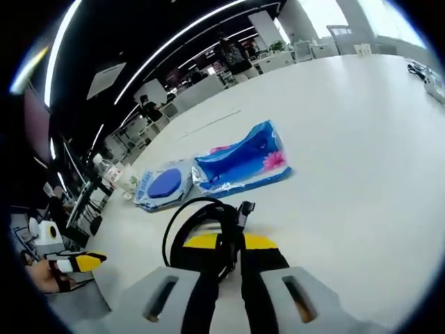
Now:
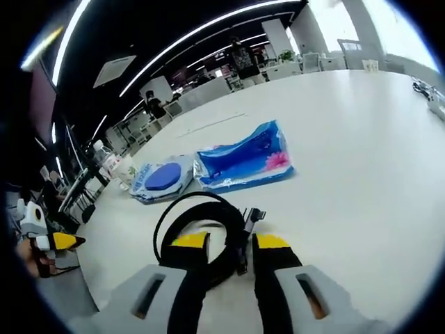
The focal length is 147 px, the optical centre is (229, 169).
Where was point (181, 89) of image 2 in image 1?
[175, 89]
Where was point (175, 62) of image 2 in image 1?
[166, 64]
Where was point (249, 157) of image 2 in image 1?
[246, 159]
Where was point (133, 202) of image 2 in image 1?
[138, 211]
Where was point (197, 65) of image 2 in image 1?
[188, 65]
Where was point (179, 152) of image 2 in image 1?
[178, 157]
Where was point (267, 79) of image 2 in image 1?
[260, 71]
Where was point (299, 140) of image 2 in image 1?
[295, 137]
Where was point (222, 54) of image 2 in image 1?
[212, 51]
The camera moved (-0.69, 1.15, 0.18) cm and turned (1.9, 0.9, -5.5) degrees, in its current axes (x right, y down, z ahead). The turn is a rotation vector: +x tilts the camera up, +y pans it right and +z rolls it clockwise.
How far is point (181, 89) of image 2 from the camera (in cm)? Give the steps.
Same point in image 1: (175, 89)
Lens distortion: too large to triangulate
Depth by eye ~ 308.8 cm
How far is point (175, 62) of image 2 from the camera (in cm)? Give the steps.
Same point in image 1: (166, 64)
Lens distortion: too large to triangulate
Depth by eye ~ 388.4 cm
